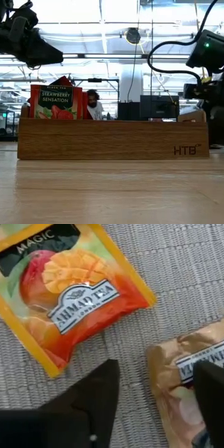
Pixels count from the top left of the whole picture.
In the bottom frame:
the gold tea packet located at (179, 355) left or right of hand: Right.
